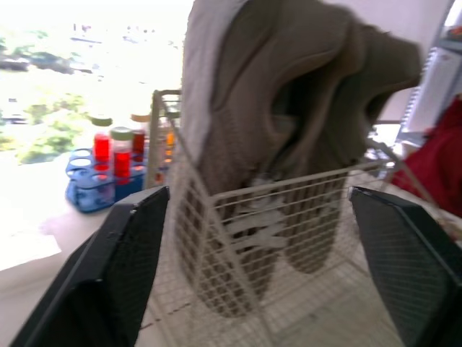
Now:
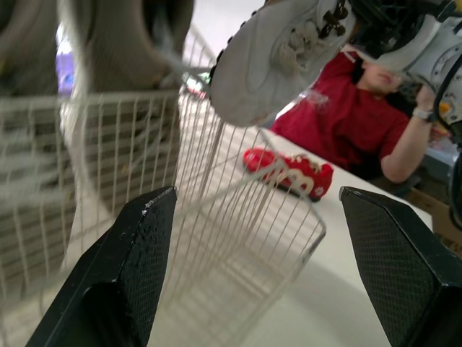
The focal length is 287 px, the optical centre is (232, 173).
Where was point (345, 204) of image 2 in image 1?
on the gripper
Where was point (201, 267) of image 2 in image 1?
[355, 313]
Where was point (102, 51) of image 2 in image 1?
[322, 136]
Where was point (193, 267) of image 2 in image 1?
[349, 311]
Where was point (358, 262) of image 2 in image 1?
on the gripper
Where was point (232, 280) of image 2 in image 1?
[387, 330]
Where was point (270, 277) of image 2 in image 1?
hidden
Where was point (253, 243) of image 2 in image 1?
hidden
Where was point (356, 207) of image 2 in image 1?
on the gripper
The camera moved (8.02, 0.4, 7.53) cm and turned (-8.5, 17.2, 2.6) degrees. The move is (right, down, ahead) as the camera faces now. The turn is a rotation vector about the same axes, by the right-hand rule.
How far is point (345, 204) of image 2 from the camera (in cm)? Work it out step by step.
Same point in image 1: it moves with the camera, so can't triangulate
Depth by eye ≈ 10.1 cm
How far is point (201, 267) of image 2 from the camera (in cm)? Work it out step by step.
Same point in image 1: (355, 313)
Lens distortion: small
With the camera's turn undone = (355, 313) rotated by (8.5, -17.2, -2.6) degrees = (263, 252)
Parallax in x = 263 - 201 = 62 px
Pixels from centre = 263 - 232 = 31 px
Depth = (focal length × move right - pixels from centre × move ahead) / parallax = (287 × 8.02 - 31 × 7.53) / 62 = (2301.74 - 233.43) / 62 = 2068.31 / 62 = 33.4 cm
